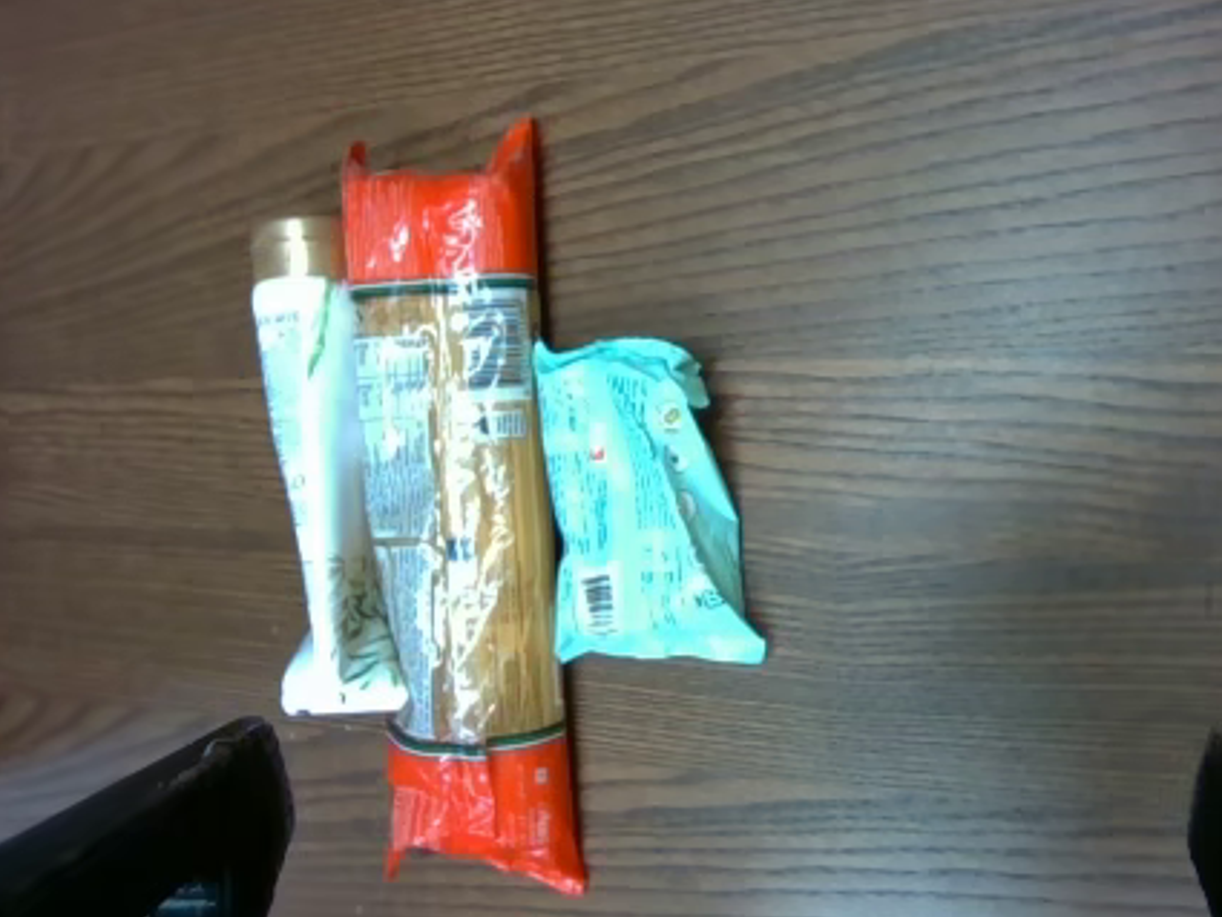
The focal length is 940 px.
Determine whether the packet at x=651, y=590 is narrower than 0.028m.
no
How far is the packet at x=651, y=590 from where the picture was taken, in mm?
approximately 354mm
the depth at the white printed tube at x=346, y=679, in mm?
approximately 372mm
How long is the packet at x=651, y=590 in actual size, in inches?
approximately 4.8in
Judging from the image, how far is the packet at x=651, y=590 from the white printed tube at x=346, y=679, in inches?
approximately 5.2in
